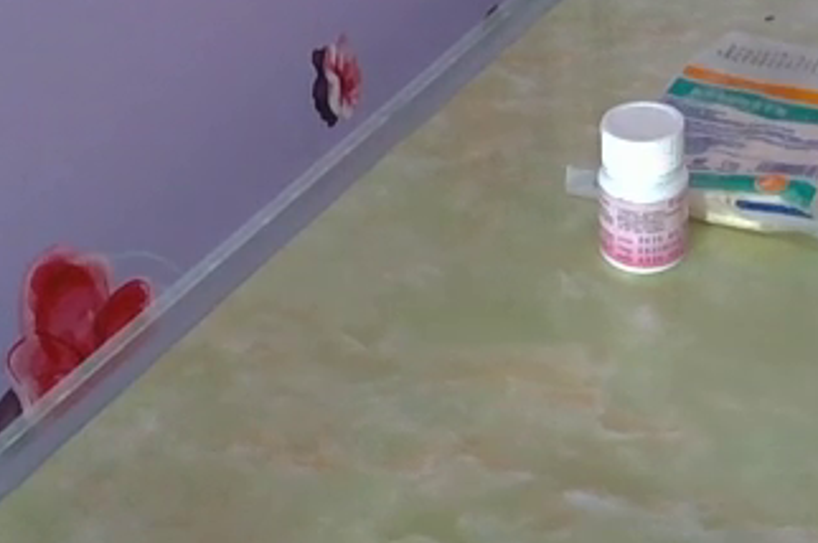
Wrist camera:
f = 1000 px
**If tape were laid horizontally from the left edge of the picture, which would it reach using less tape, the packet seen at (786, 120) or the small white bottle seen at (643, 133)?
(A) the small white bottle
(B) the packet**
(A)

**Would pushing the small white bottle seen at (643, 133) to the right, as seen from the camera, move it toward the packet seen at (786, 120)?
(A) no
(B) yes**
(B)

